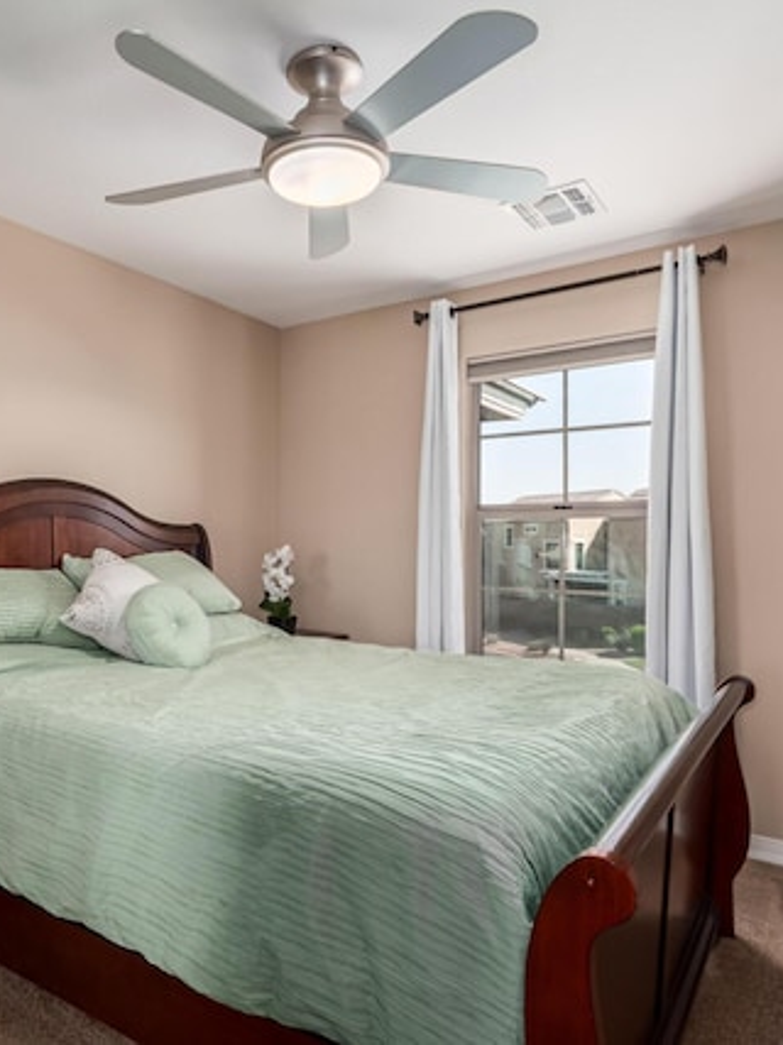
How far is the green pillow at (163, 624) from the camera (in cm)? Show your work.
Edges: (124, 624), (211, 624)
Actual span ≈ 30.5 cm
Span in the image = 211 - 124 = 87 px
Focal length ≈ 740 px
Distance from the camera = focal length · actual span / span in the image = 740 · 30.5 / 87 = 259.4 cm
